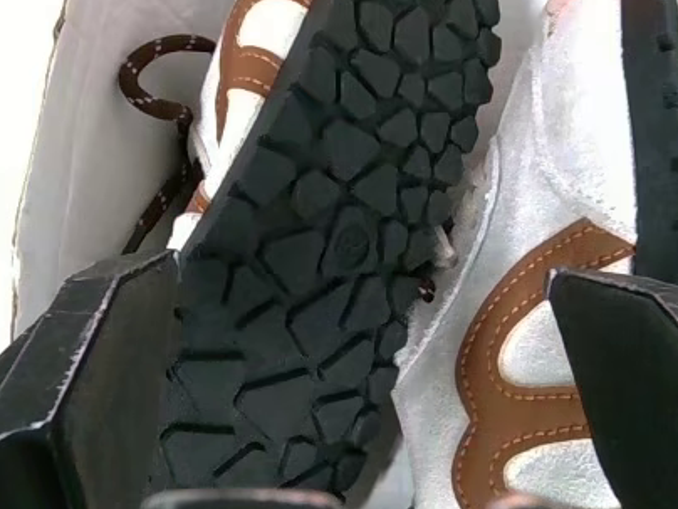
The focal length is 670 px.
Input: Work out how far pixel (289,168) is from the camera's viewpoint.
Output: 12.0 cm
Input: Estimate depth: pixel (401,343).
Output: 14.3 cm
Input: Need the farther of pixel (88,356) and pixel (425,383) from the camera.
Output: Pixel (425,383)
Input: Pixel (126,146) further away than pixel (373,32)? Yes or no?
Output: Yes
Input: In this picture, how far from the camera is pixel (531,136)?
Output: 14.4 cm
